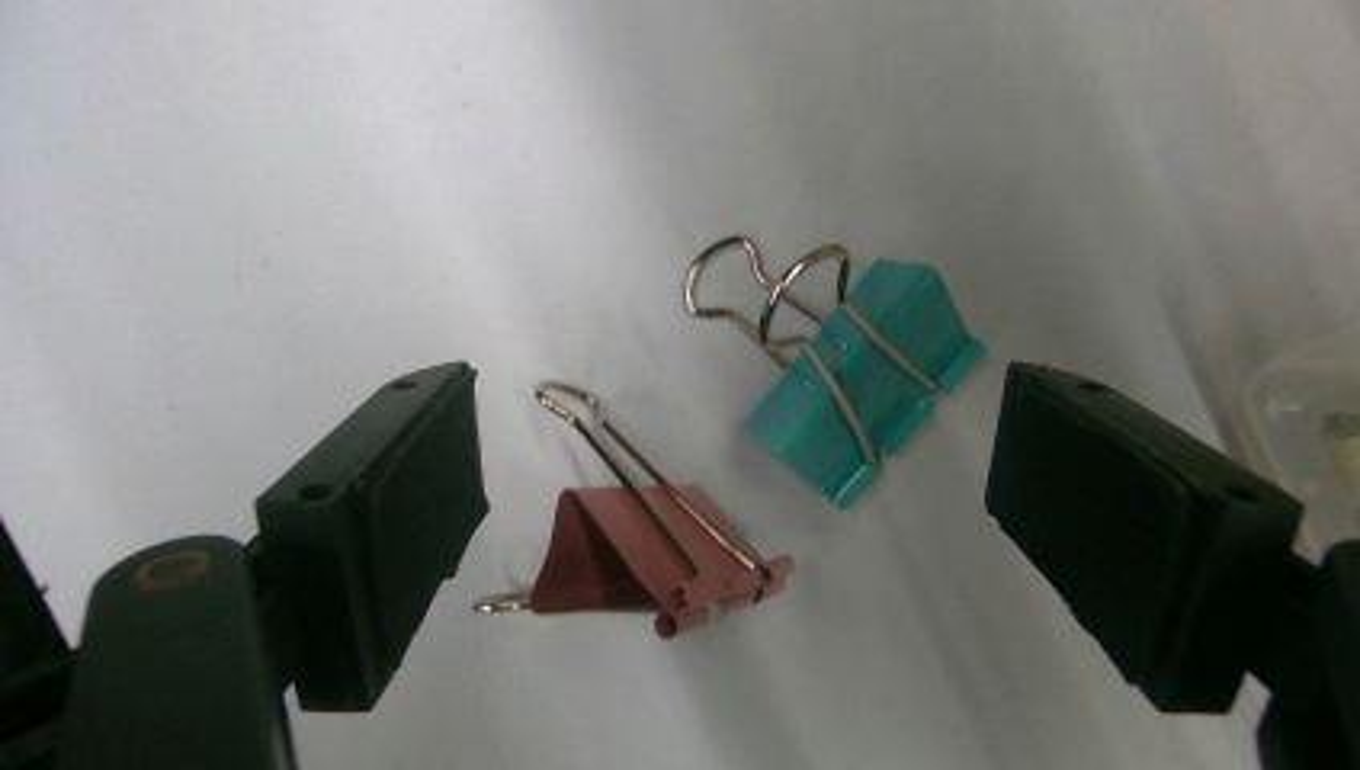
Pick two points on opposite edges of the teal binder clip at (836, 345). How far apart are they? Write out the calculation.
Physical span ≈ 5.3 cm
Edges: (719, 242), (923, 423)
Span in pixels = sqrt((923 - 719)^2 + (423 - 242)^2) = 273 px
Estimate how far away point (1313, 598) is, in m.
0.061
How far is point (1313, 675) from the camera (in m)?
0.058
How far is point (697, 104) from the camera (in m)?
0.139
